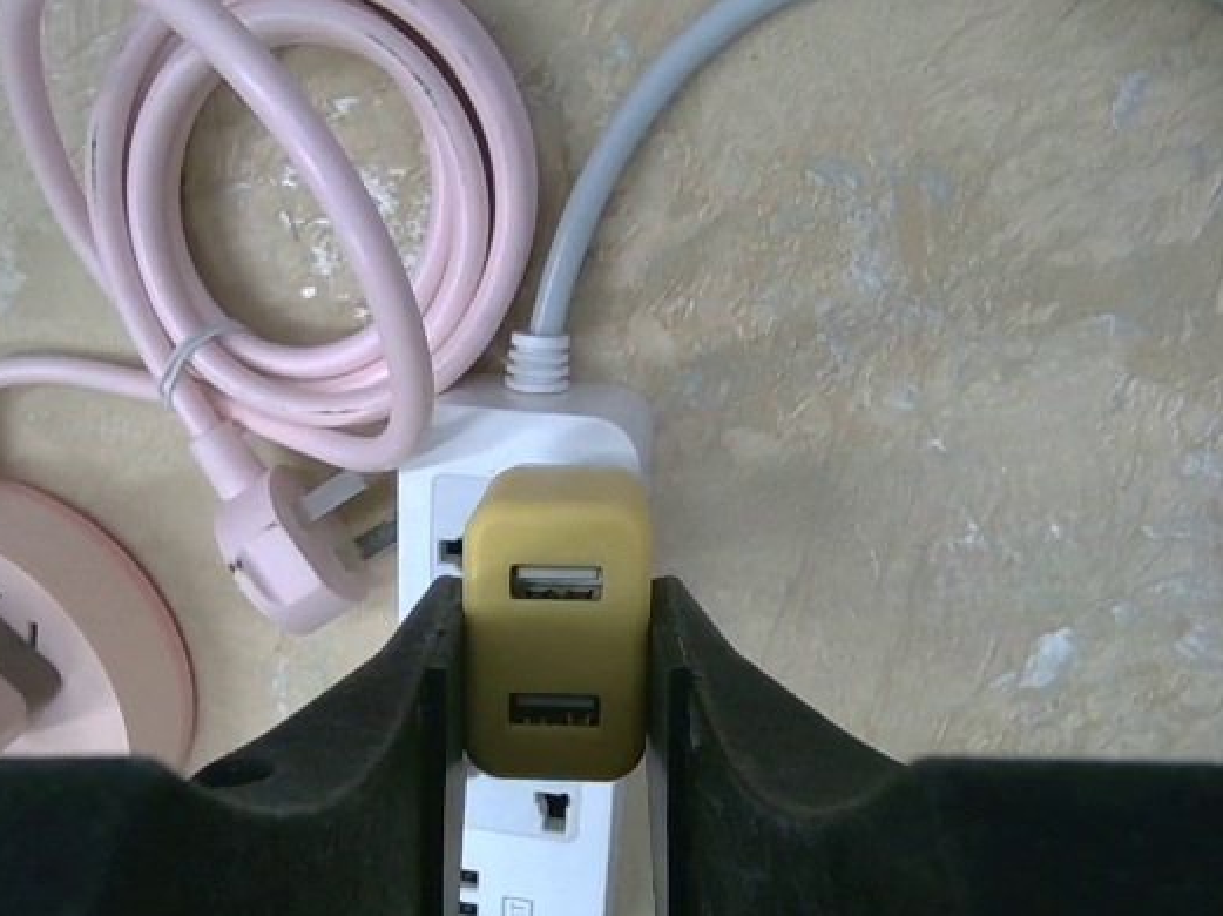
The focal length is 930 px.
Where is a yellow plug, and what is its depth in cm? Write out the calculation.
Pixel: (559, 534)
Edges: (557, 468), (557, 778)
Apparent span = 778 - 468 = 310 px
True span ~ 4.4 cm
Distance from the camera = focal length * true span / apparent span = 930 * 4.4 / 310 = 13.2 cm
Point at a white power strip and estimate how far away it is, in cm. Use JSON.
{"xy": [538, 837], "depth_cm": 20.6}
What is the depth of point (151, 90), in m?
0.186
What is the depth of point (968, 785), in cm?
3.4
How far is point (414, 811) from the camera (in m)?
0.075
